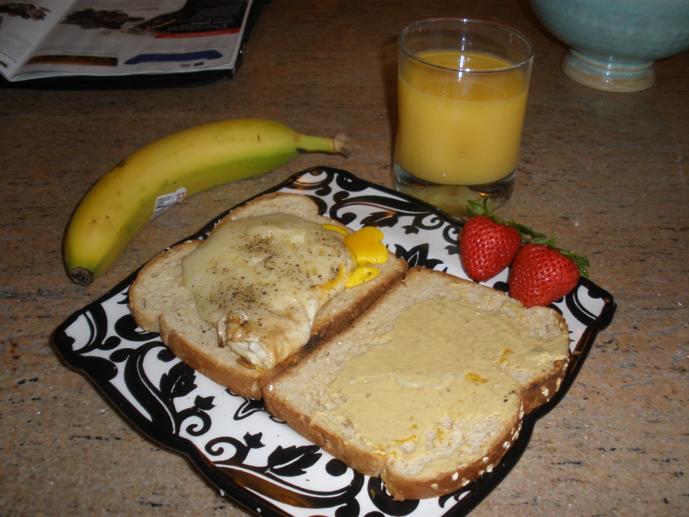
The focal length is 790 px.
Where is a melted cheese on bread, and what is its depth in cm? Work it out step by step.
Pixel: (266, 282)
Opposite edges: (201, 316), (343, 242)
Size in pixels = sqrt((343 - 201)**2 + (316 - 242)**2) = 160 px
True size ~ 7.2 cm
Depth = focal length * true size / size in pixels = 790 * 7.2 / 160 = 35.5 cm
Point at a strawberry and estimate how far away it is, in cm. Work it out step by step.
Pixel: (487, 243)
Opposite edges: (486, 202), (486, 280)
Size in pixels = 280 - 202 = 78 px
True size ~ 3.6 cm
Depth = focal length * true size / size in pixels = 790 * 3.6 / 78 = 36.5 cm
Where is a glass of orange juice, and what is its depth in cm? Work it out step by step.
Pixel: (460, 112)
Opposite edges: (452, 215), (468, 19)
Size in pixels = sqrt((468 - 452)**2 + (215 - 19)**2) = 197 px
True size ~ 10.0 cm
Depth = focal length * true size / size in pixels = 790 * 10.0 / 197 = 40.1 cm
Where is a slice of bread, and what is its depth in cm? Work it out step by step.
Pixel: (426, 383)
Opposite edges: (290, 424), (567, 338)
Size in pixels = sqrt((567 - 290)**2 + (424 - 338)**2) = 290 px
True size ~ 11.9 cm
Depth = focal length * true size / size in pixels = 790 * 11.9 / 290 = 32.4 cm
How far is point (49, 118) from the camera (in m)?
0.526
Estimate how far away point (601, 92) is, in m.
0.549
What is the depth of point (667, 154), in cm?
48.7
